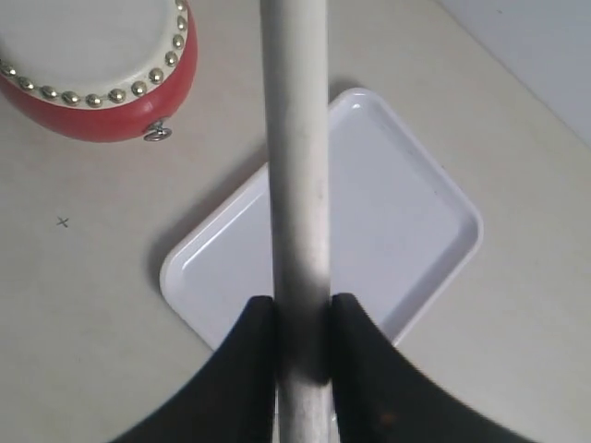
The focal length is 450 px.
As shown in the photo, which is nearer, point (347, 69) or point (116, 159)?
point (116, 159)

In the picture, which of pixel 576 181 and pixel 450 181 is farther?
pixel 576 181

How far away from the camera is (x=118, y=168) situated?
0.367 meters

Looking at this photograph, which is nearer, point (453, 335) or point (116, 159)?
point (116, 159)

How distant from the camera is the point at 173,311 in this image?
14.49 inches

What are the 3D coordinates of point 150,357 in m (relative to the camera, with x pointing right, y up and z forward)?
(-0.113, -0.121, 0.361)

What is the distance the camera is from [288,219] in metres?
0.101

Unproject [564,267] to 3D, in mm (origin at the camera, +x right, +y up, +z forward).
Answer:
(274, -64, 466)

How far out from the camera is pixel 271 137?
0.100 meters

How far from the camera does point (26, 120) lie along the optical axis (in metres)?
0.353

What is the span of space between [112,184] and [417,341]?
30.0cm

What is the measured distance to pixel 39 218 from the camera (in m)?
0.350

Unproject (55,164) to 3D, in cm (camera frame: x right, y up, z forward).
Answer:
(-18.4, 3.0, 35.6)

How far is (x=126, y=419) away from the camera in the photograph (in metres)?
0.353

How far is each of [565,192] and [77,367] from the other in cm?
48.2

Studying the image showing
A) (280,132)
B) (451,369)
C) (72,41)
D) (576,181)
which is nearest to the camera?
(280,132)

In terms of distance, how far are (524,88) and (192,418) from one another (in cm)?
50.4

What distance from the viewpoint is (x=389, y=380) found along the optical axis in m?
0.077

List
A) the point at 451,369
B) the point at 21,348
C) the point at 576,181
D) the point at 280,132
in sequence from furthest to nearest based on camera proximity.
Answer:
the point at 576,181, the point at 451,369, the point at 21,348, the point at 280,132

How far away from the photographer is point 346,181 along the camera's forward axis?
0.415 meters

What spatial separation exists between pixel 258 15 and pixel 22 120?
8.36 inches

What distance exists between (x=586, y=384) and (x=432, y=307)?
0.615 ft
